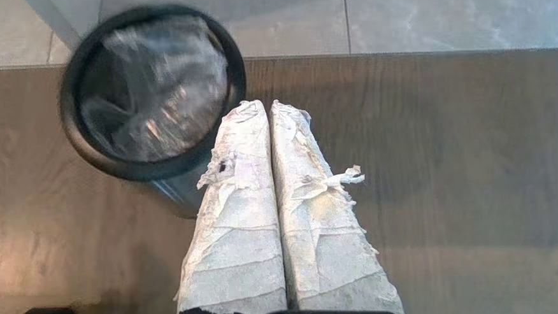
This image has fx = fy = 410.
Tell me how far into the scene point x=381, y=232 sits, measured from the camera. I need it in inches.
~29 in
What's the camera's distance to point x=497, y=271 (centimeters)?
~73 cm
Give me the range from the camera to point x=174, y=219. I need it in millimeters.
~717 mm
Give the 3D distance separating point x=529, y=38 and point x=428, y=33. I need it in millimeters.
~191 mm
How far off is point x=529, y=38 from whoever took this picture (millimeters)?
~842 mm
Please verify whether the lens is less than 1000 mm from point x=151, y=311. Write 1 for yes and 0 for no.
1
